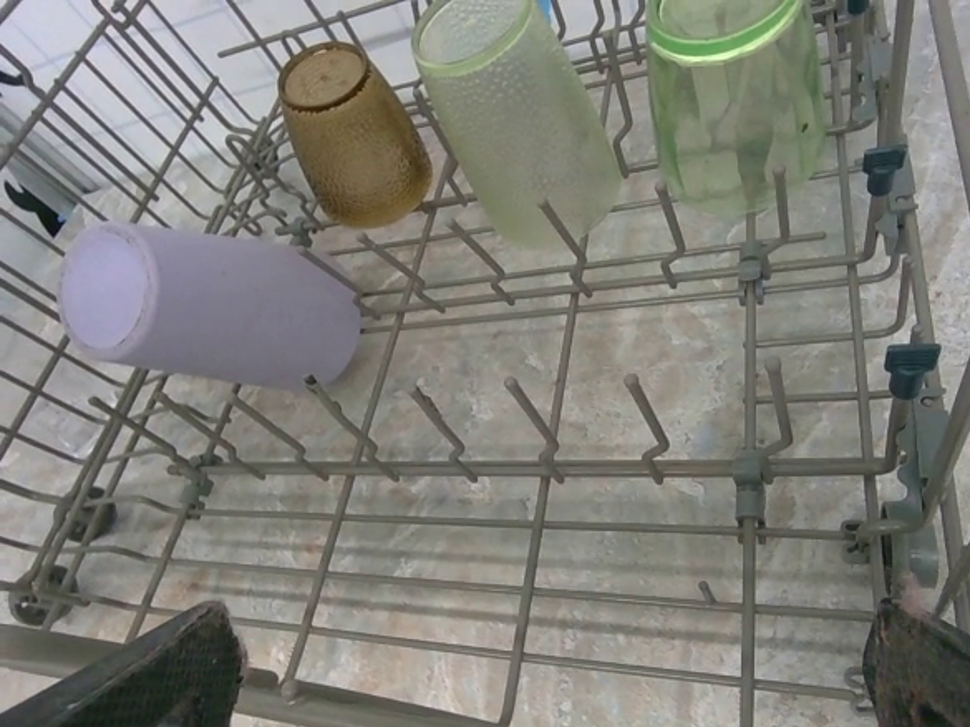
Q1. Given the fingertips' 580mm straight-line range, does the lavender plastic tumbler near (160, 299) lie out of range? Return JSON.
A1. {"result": false}

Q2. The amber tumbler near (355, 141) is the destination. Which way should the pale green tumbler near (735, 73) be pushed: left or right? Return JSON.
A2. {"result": "left"}

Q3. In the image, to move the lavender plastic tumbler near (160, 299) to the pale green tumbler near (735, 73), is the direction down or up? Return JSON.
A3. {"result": "up"}

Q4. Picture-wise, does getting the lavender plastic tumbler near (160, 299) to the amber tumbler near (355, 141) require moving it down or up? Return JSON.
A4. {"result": "up"}

